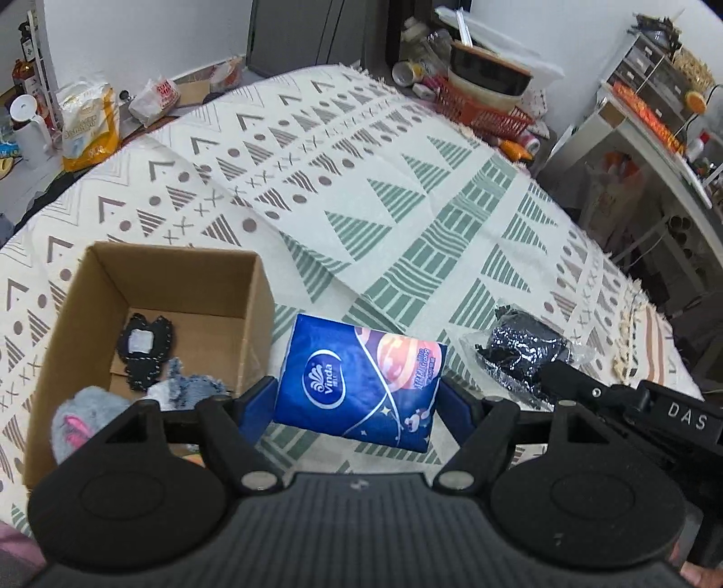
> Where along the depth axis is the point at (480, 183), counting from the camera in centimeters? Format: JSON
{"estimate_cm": 46.0}
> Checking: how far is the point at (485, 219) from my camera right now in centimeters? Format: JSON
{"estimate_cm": 42.0}
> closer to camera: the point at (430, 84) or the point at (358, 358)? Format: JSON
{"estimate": "point at (358, 358)"}
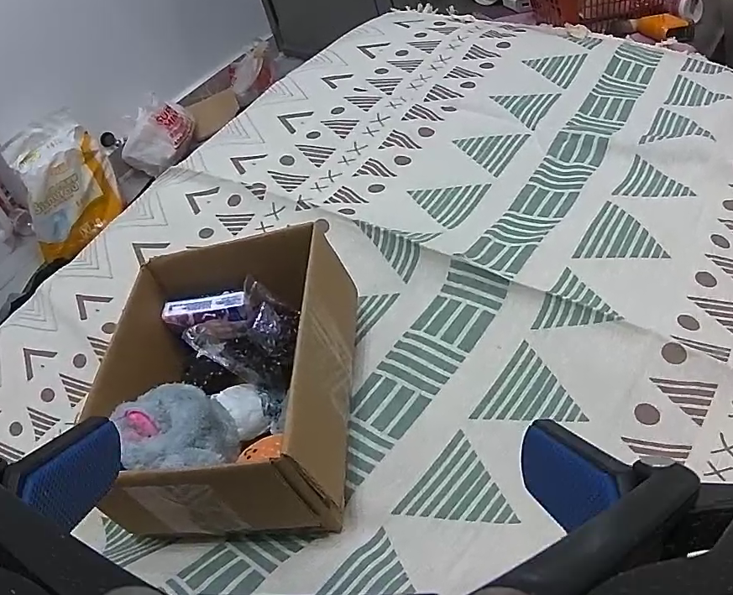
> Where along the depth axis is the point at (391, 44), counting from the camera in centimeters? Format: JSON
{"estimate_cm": 77.0}
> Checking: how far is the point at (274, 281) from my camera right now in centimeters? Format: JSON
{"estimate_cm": 47.0}
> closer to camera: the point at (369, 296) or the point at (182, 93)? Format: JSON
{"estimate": "point at (369, 296)"}
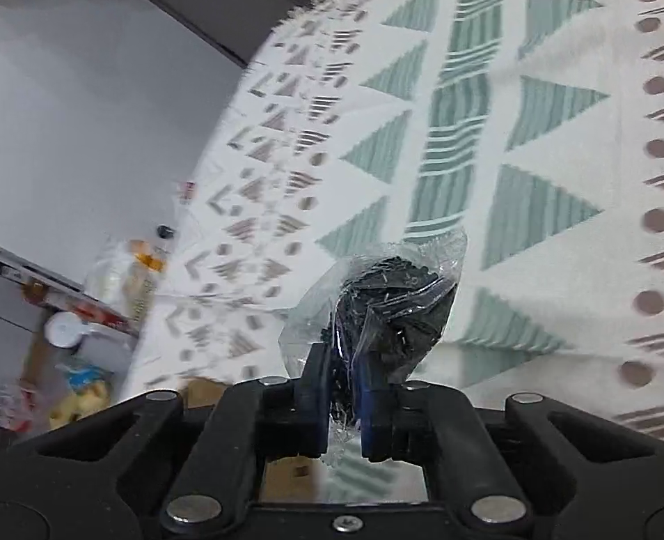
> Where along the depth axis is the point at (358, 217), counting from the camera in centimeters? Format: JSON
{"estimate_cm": 41.9}
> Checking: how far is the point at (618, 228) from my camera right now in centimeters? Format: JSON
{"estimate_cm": 25.0}
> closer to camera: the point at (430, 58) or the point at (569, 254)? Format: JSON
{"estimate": "point at (569, 254)"}
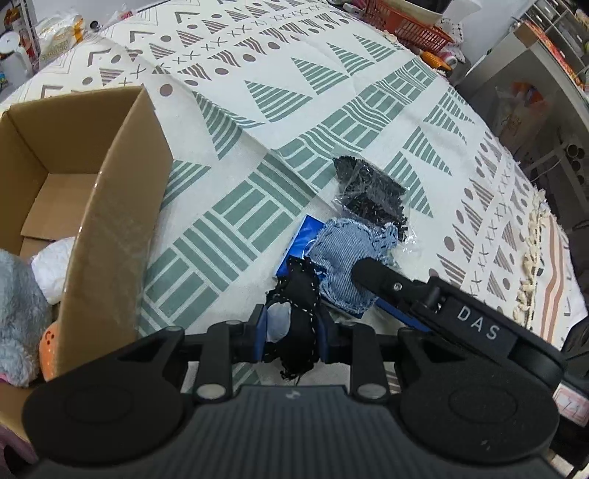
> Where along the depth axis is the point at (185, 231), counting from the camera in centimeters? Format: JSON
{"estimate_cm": 19.5}
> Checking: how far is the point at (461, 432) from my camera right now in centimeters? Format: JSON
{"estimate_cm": 4.1}
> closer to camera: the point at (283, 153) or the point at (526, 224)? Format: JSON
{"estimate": "point at (283, 153)"}
